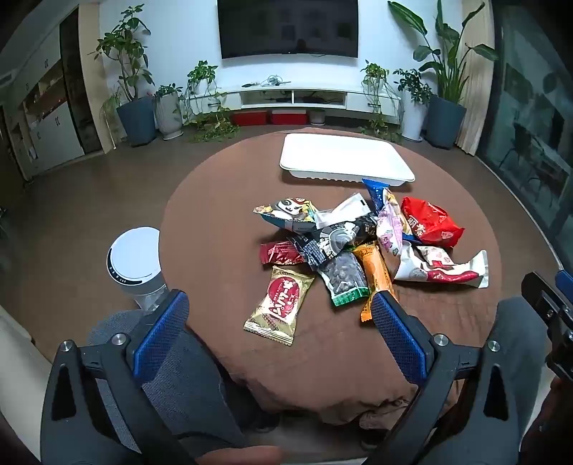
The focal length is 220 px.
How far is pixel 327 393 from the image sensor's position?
6.80 inches

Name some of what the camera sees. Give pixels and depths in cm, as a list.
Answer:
- red bag (432, 222): 28.2 cm
- white cylindrical appliance (138, 258): 52.3 cm
- brown cloth (215, 222): 35.6 cm
- empty white tray (344, 157): 50.7 cm
- gold packet (279, 304): 23.7 cm
- TV stand (294, 97): 189.7 cm

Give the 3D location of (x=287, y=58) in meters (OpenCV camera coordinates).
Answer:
(0.071, -1.669, 1.683)

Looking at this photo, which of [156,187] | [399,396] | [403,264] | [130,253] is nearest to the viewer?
[399,396]

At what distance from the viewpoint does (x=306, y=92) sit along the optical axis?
1.875m

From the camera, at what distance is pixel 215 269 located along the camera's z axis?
0.288 m

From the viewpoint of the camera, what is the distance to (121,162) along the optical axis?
6.040 ft

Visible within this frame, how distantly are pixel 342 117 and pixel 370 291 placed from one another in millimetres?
2186

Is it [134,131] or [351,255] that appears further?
[134,131]

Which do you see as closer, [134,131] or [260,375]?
[260,375]

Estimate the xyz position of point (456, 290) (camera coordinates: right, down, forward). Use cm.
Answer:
(25.7, 8.9, 23.5)

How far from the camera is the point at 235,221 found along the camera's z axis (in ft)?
1.166

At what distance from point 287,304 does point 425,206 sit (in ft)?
0.832

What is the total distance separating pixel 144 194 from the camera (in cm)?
138.7

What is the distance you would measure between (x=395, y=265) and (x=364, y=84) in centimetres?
205.5

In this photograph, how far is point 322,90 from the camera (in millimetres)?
1735

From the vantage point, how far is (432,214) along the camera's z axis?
28.4 centimetres

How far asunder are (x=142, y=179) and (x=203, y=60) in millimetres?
1337
